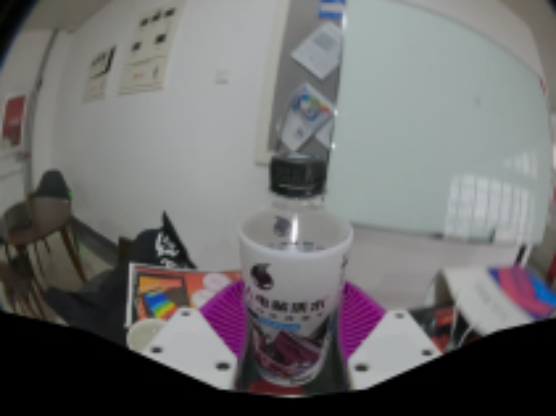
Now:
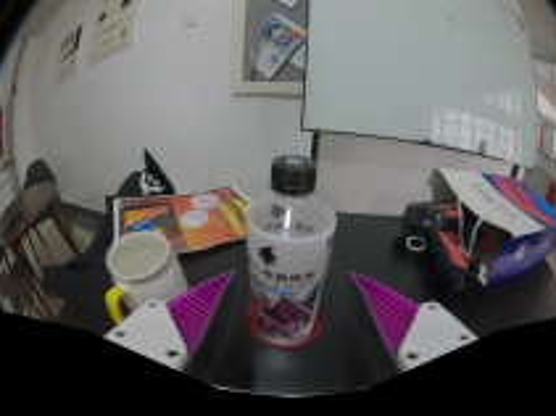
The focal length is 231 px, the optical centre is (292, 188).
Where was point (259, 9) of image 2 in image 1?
[290, 76]
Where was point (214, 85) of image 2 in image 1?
[239, 150]
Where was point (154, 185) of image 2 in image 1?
[169, 248]
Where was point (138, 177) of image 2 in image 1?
[154, 237]
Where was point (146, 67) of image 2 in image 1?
[174, 115]
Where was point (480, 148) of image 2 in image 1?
[491, 234]
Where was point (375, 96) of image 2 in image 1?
[393, 188]
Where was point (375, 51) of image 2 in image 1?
[398, 140]
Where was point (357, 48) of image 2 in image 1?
[380, 137]
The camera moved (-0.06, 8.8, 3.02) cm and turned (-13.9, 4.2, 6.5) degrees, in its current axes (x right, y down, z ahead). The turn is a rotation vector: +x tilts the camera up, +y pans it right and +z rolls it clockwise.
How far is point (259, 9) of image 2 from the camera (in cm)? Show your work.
Same point in image 1: (290, 76)
Lens distortion: too large to triangulate
Depth ≈ 86.4 cm
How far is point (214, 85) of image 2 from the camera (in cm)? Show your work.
Same point in image 1: (239, 150)
Lens distortion: too large to triangulate
Depth ≈ 106.3 cm
